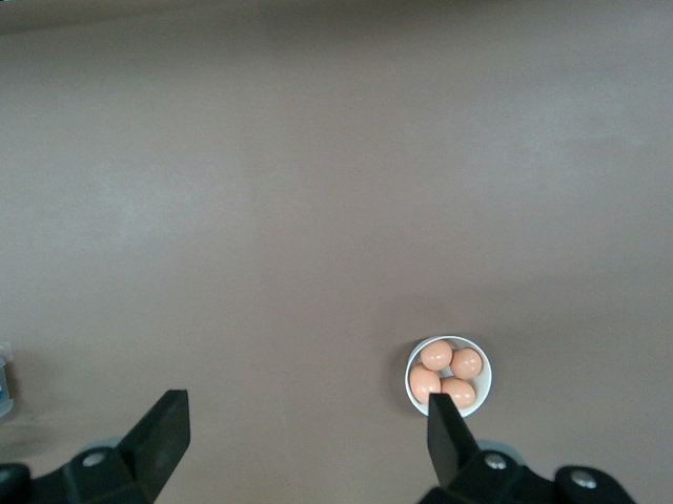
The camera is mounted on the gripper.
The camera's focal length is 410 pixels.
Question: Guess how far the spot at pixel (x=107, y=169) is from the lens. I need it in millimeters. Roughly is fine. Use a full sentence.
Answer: The image puts the spot at pixel (x=107, y=169) at a depth of 563 millimeters.

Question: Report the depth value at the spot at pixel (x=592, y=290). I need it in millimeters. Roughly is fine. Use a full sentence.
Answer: Seen from the camera, the spot at pixel (x=592, y=290) lies at a depth of 587 millimeters.

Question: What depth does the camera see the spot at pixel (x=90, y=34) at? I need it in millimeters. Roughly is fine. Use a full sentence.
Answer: From the viewpoint of this photo, the spot at pixel (x=90, y=34) is 549 millimeters away.

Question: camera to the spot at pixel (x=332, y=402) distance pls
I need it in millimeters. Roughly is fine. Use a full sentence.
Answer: The distance between the camera and the spot at pixel (x=332, y=402) comes out to 593 millimeters.

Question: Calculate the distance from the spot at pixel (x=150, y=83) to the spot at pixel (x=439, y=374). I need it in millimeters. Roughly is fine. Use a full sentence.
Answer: As the crow flies, the spot at pixel (x=150, y=83) to the spot at pixel (x=439, y=374) is 566 millimeters.

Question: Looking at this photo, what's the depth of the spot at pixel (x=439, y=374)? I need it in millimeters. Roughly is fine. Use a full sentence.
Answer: The spot at pixel (x=439, y=374) has a depth from the camera of 564 millimeters.

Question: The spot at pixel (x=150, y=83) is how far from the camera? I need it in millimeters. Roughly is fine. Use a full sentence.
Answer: The spot at pixel (x=150, y=83) sits 555 millimeters from the camera.

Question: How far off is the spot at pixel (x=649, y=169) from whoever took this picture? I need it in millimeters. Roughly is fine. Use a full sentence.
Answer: Along the camera's viewing axis, the spot at pixel (x=649, y=169) is 575 millimeters out.

